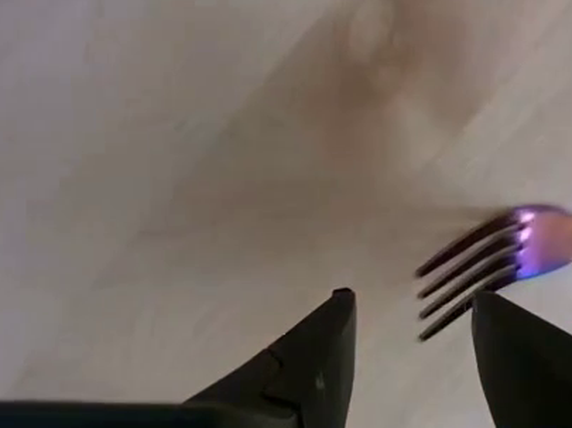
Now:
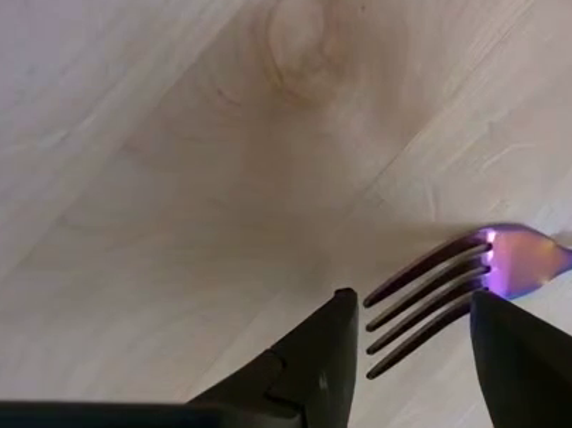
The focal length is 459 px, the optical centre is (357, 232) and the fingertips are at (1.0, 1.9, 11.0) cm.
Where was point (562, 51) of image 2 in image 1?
out of view
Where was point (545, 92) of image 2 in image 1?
out of view
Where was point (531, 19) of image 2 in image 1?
out of view
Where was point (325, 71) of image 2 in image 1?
[392, 65]
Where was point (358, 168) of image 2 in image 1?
[416, 152]
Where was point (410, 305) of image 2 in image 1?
[453, 278]
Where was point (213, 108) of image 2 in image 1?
[299, 97]
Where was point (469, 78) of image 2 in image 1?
[518, 67]
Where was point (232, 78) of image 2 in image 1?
[314, 71]
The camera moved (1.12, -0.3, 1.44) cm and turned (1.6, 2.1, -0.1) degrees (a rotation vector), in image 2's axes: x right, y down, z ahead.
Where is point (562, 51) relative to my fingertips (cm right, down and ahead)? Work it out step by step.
In image 1: out of view, so can't triangulate
Depth: about 11.4 cm
Right of the camera = (x - centre x) * depth / focal length = (562 - 357) * 11.4 / 459 = 5.1 cm
Down from the camera = (y - centre y) * depth / focal length = (51 - 232) * 11.4 / 459 = -4.5 cm
Offset = (right, down, depth) - fingertips = (5.1, -4.5, 11.4) - (1.0, 1.9, 11.0) = (4.1, -6.4, 0.4) cm
Between the fingers? no
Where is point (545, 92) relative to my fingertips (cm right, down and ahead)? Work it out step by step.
In image 1: out of view, so can't triangulate
Depth: about 11.6 cm
Right of the camera = (x - centre x) * depth / focal length = (545 - 357) * 11.6 / 459 = 4.8 cm
Down from the camera = (y - centre y) * depth / focal length = (92 - 232) * 11.6 / 459 = -3.5 cm
Offset = (right, down, depth) - fingertips = (4.8, -3.5, 11.6) - (1.0, 1.9, 11.0) = (3.8, -5.4, 0.6) cm
Between the fingers? no
